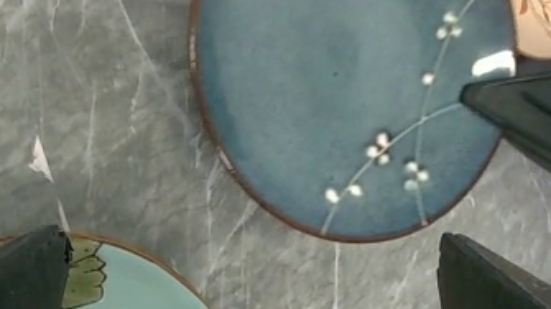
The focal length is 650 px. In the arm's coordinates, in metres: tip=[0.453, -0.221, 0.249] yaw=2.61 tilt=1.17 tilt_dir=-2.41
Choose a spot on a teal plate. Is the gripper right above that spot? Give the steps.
Teal plate: pixel (138, 308)
Spot straight below the gripper: (7, 267)
Gap right in the picture ≈ 0.049 m
Gap up in the picture ≈ -0.019 m
Picture right, in the arm's axes = (cos(yaw), sin(yaw)) = (cos(2.61), sin(2.61)) = (-0.862, 0.507)
Picture up, in the arm's axes = (-sin(yaw), cos(yaw)) = (-0.507, -0.862)
Move = gap right × picture right + gap up × picture up = 0.049 × (-0.862, 0.507) + (-0.019) × (-0.507, -0.862) = (-0.033, 0.041) m
New position = tip + move = (0.453, -0.221) + (-0.033, 0.041) = (0.420, -0.180) m
Length of the move = √((-0.033)² + 0.041²) = 0.053 m
Lined up (within 0.02 m)? 0.053 ≥ 0.02, so no
